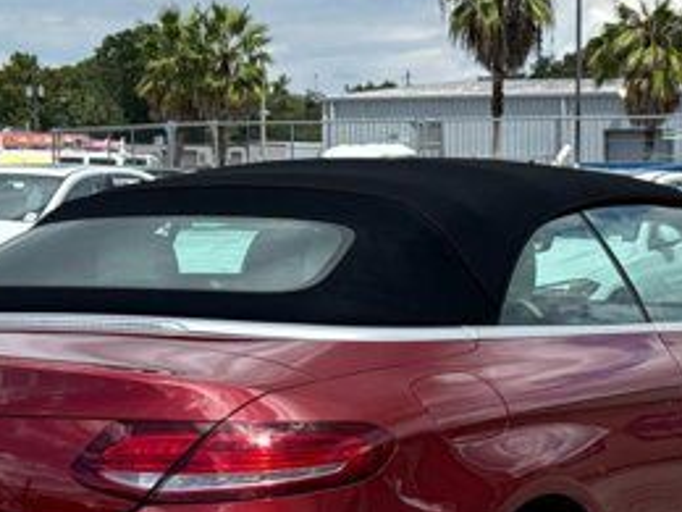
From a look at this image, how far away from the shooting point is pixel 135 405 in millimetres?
4284

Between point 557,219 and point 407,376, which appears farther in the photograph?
point 557,219

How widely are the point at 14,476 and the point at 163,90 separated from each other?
62.5 m

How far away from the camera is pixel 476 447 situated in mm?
4533

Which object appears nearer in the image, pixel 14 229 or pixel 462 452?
pixel 462 452

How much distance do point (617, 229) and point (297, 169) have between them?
2.83 feet

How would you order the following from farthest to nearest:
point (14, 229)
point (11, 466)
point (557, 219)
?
point (14, 229)
point (557, 219)
point (11, 466)

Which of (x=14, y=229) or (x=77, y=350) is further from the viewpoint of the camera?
(x=14, y=229)

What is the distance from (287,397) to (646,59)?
5536 cm

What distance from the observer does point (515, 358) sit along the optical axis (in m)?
4.84

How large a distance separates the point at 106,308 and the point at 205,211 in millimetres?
565

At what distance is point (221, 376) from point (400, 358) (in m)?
0.44

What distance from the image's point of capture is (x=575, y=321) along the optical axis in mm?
5201

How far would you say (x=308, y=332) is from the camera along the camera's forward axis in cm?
465

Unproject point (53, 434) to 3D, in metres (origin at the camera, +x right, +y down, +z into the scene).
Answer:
(-0.58, 0.36, 4.31)

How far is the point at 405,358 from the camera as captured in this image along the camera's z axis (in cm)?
459

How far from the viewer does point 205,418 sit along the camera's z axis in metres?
4.23

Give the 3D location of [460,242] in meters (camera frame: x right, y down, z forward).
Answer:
(0.28, -0.03, 5.03)

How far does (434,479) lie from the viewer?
4.41 meters

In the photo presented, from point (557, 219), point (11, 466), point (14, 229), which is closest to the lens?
point (11, 466)

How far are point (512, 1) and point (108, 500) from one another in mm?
52697

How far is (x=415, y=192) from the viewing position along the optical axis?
17.1 feet

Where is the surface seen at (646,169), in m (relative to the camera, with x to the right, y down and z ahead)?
(3.55, -1.00, 24.78)
